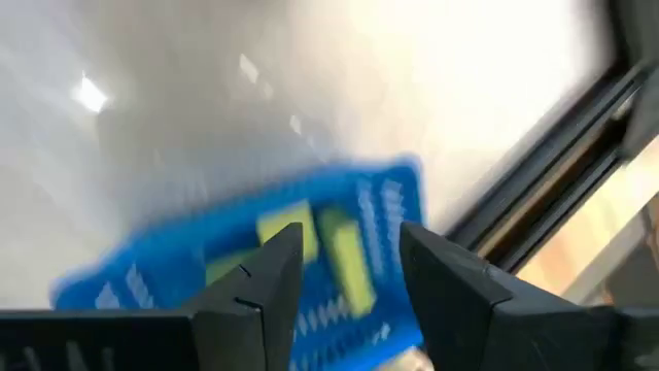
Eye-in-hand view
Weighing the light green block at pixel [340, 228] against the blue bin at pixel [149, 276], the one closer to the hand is the light green block.
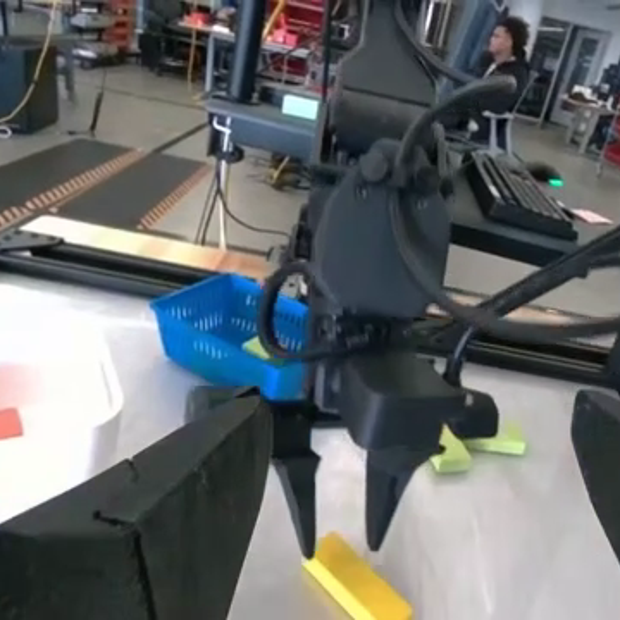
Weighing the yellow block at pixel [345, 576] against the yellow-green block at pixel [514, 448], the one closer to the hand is the yellow block.
